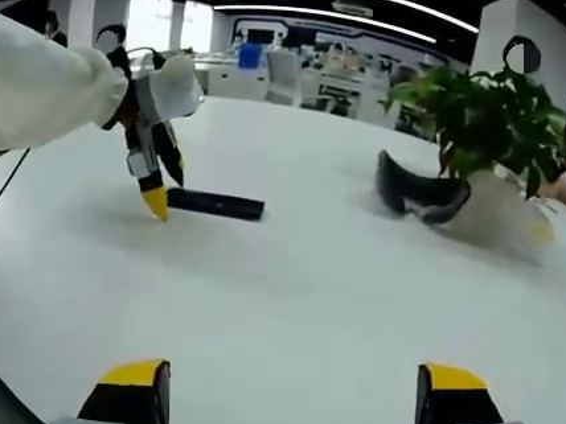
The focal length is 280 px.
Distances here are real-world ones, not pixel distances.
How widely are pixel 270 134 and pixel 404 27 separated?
5.424m

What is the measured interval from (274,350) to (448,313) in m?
0.211

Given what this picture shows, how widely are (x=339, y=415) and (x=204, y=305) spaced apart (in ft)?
0.526

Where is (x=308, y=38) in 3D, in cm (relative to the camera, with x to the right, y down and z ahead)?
(48.4, -348.8, 480.7)

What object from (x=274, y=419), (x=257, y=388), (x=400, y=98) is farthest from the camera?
(x=400, y=98)

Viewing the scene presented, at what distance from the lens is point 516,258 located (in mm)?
391

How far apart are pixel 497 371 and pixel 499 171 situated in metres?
0.311

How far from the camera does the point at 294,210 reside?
0.420 meters

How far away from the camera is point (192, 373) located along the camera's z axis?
0.629 ft

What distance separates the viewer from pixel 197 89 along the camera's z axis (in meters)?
0.308

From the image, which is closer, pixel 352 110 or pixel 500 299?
pixel 500 299

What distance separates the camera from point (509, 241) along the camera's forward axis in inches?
16.29

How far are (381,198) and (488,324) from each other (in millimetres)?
297

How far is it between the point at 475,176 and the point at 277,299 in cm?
37.7

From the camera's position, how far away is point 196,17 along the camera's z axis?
4.641 m

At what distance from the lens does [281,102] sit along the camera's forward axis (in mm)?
2109

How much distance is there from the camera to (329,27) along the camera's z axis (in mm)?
4657

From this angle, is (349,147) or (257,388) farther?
(349,147)

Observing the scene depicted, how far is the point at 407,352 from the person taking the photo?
0.229 m

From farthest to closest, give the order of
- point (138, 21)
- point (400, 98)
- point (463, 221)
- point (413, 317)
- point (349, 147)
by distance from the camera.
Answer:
point (138, 21) → point (349, 147) → point (400, 98) → point (463, 221) → point (413, 317)

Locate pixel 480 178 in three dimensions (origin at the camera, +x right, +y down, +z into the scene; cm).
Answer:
(32.8, -6.2, 37.9)

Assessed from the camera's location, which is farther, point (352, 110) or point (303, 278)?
point (352, 110)

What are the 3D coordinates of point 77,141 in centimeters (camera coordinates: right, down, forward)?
(-56.5, -20.4, 60.1)
